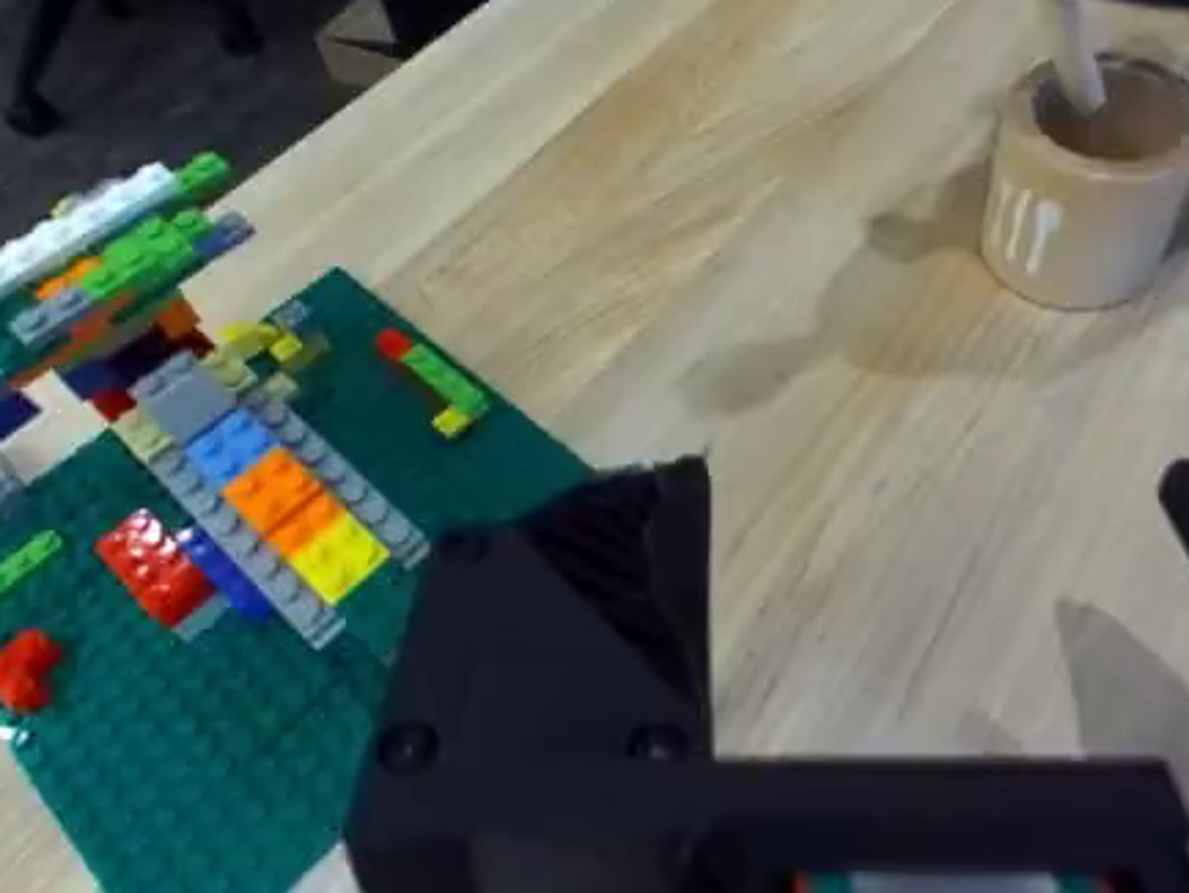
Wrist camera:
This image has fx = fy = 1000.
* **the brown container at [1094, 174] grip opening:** 2 inches
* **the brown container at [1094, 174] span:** 3 inches
